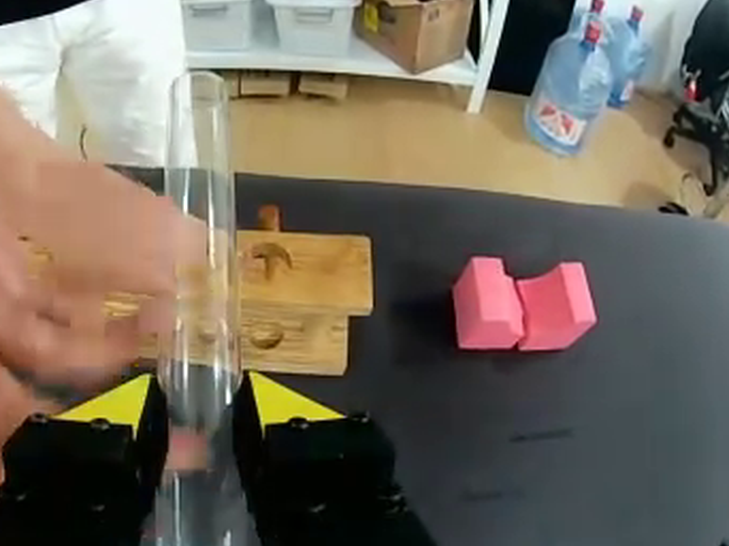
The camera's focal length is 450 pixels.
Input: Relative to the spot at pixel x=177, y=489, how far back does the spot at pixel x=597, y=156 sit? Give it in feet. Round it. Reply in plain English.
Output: Relative to the camera, the spot at pixel x=597, y=156 is deeper than the spot at pixel x=177, y=489 by 5 feet.
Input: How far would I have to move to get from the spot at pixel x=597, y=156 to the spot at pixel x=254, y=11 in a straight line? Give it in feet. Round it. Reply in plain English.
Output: Between the spot at pixel x=597, y=156 and the spot at pixel x=254, y=11, the distance is 5 feet.
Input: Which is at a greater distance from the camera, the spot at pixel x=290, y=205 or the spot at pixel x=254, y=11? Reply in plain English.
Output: Seen from the camera, of the spot at pixel x=290, y=205 and the spot at pixel x=254, y=11 the further one is the spot at pixel x=254, y=11.
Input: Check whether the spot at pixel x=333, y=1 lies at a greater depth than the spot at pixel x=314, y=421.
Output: Yes.
